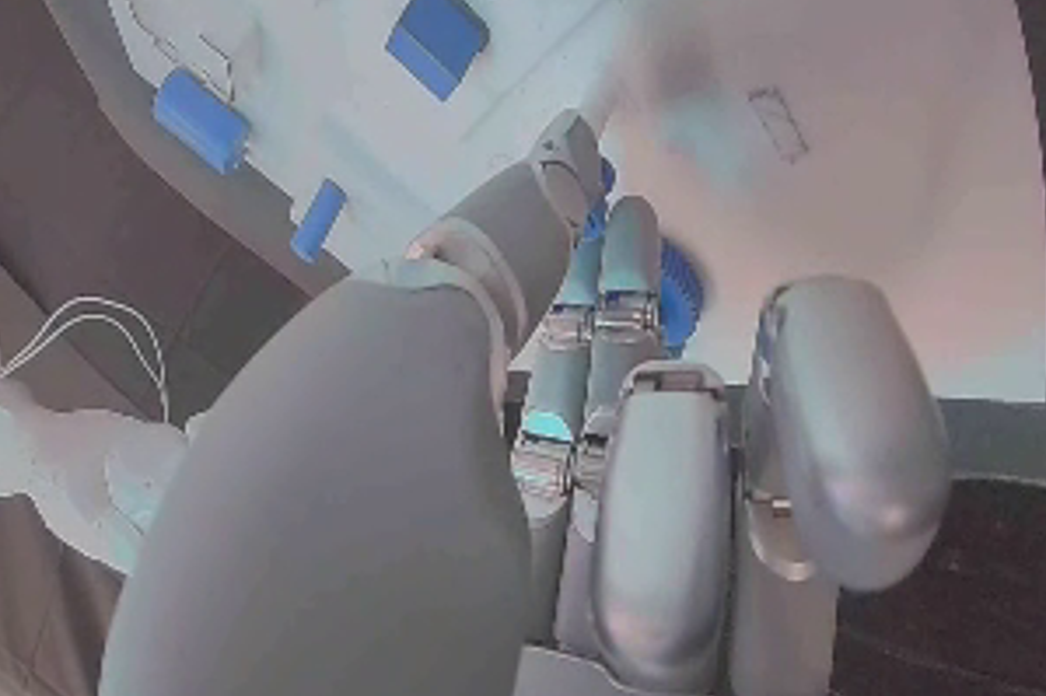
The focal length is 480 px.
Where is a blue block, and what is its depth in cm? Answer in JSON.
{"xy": [439, 33], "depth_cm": 11.7}
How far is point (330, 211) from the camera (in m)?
0.258
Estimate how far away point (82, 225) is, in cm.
106.4
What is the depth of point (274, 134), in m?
0.278
